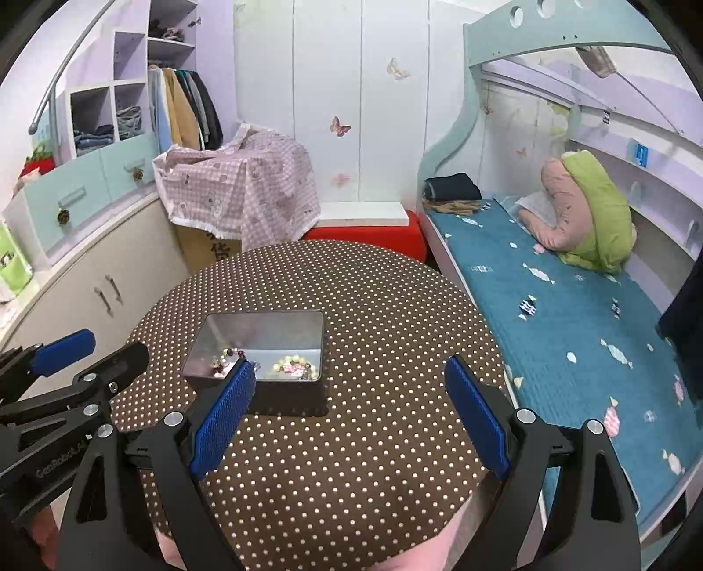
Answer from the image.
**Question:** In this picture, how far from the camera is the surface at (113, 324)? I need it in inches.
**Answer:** Approx. 27.3 inches

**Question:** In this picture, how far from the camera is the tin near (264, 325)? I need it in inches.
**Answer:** Approx. 12.1 inches

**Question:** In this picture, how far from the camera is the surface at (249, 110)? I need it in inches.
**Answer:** Approx. 51.7 inches

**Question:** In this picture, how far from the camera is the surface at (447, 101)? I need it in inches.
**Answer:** Approx. 49.8 inches

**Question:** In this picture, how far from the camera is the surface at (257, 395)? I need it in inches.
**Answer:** Approx. 9.3 inches

